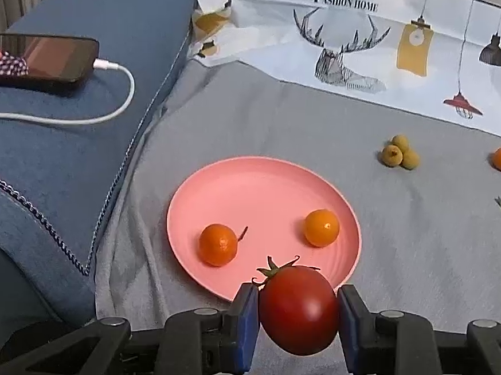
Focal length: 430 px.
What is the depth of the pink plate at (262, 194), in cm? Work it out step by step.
Actual span ≈ 19.7 cm
Edges: (168, 236), (354, 214)
Apparent span = √((354 - 168)² + (236 - 214)²) = 187 px
Distance = focal length · actual span / apparent span = 430 · 19.7 / 187 = 45.3 cm
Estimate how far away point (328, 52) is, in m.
0.74
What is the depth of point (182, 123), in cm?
52.0
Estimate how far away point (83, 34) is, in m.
0.39
